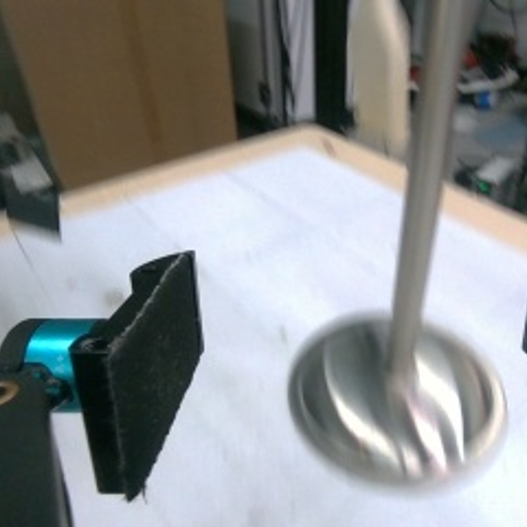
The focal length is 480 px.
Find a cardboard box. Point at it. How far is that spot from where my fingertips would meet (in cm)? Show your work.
Where the fingertips would meet: at (351, 290), depth ≈ 11.2 cm
Cardboard box: at (124, 60), depth ≈ 172.2 cm
Ahead = object depth - fingertip depth = 172.2 - 11.2 = 161.0 cm
Right of the fingertips ≈ -69.8 cm
Down from the fingertips ≈ -74.0 cm
Total distance = √(ahead² + right² + down²) = √(161.0² + (-69.8)² + (-74.0)²) = 190.4 cm
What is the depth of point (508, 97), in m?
3.010
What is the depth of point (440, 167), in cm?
23.2
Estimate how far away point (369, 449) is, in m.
0.290
